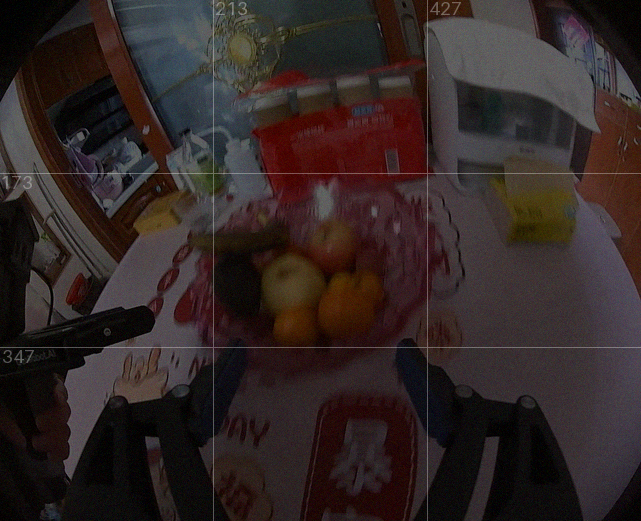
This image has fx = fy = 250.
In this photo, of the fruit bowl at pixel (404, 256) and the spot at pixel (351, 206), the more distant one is the spot at pixel (351, 206).
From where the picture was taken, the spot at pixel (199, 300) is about 24.1 cm away.
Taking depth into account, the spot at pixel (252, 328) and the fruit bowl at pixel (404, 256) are 17.3 cm apart.
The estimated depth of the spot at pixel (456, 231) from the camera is 30.4 cm.
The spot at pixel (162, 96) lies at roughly 41.8 cm from the camera.
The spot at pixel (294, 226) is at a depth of 35.0 cm.
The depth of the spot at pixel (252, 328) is 23.9 cm.
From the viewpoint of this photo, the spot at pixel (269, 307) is 23.6 cm away.
